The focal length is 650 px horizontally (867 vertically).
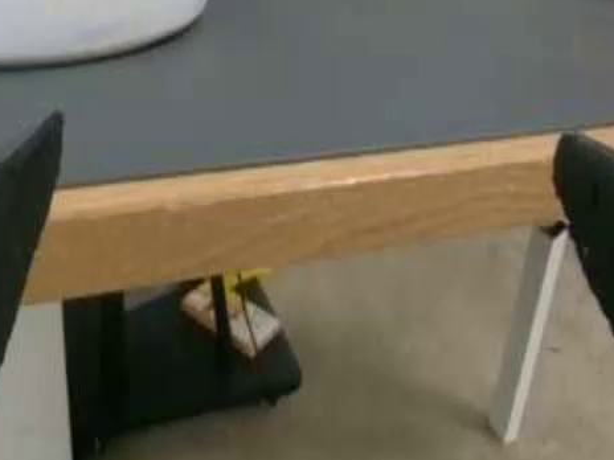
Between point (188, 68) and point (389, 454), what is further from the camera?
point (389, 454)

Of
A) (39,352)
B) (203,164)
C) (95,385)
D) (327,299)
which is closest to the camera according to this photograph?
(203,164)

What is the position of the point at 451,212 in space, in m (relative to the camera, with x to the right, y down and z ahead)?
(0.057, -0.006, 0.262)

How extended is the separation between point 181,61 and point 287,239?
0.343 feet

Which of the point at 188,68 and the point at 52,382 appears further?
the point at 52,382

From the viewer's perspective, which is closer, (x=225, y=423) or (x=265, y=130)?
(x=265, y=130)

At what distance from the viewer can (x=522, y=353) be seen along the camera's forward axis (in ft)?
4.13

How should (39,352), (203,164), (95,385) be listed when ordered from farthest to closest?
(95,385) > (39,352) > (203,164)

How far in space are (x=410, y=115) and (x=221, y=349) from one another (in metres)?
1.06

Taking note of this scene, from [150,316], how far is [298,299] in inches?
14.72

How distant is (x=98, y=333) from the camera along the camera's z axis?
1.16 meters

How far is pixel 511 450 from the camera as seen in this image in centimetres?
130.3

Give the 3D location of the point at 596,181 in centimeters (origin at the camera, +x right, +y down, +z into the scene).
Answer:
(4.8, -0.6, 11.1)

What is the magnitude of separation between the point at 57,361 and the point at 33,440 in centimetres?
11.9

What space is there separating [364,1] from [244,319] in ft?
3.14

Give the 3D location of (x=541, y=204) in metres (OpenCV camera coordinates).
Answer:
(0.098, -0.009, 0.279)

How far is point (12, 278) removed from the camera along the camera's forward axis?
0.10 metres

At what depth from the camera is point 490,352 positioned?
1.51m

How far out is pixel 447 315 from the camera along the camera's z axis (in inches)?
62.64

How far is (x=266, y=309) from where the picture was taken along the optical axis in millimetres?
1387

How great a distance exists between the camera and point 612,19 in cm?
43.0

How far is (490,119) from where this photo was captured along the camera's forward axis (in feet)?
0.94

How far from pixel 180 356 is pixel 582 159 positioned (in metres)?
1.22
